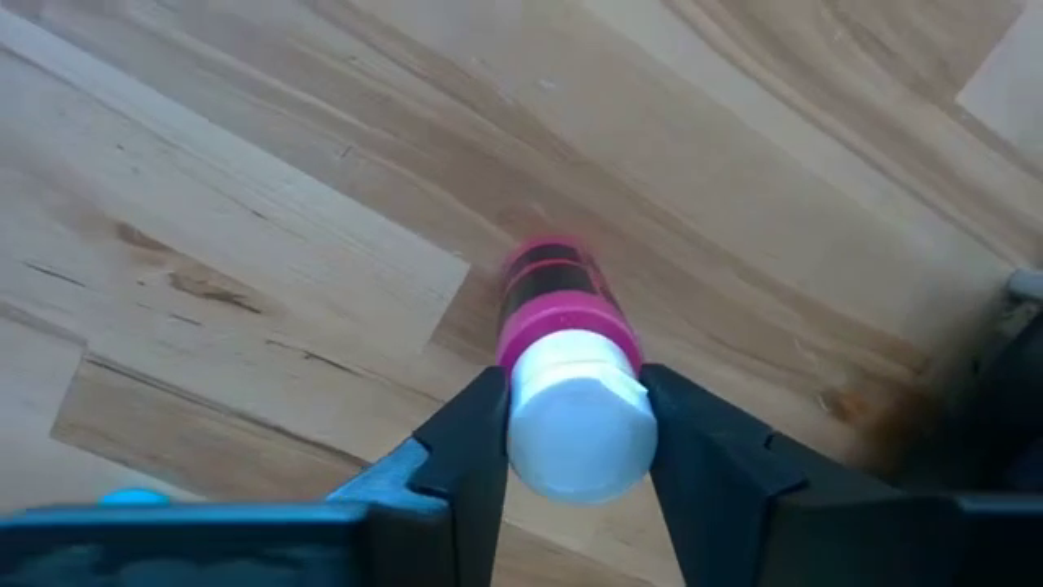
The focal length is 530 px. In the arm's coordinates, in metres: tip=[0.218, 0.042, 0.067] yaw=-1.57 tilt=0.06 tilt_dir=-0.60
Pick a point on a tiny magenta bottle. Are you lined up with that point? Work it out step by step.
Tiny magenta bottle: at (546, 302)
Going straight down, the gripper lands at: (583, 382)
Error right in the image ≈ -0.007 m
Error up in the image ≈ 0.014 m
Image right, in the arm's axes = (cos(yaw), sin(yaw)) = (cos(-1.57), sin(-1.57)) = (0.001, -1.000)
Image up, in the arm's axes = (-sin(yaw), cos(yaw)) = (1.000, 0.001)
Move = error right * image right + error up * image up = -0.007 * (0.001, -1.000) + 0.014 * (1.000, 0.001) = (0.014, 0.007) m
Goal = tip + move = (0.218, 0.042) + (0.014, 0.007) = (0.232, 0.049) m
Length of the move = sqrt(0.014^2 + 0.007^2) = 0.016 m
Lined up (within 0.02 m)? 0.016 < 0.02, so yes
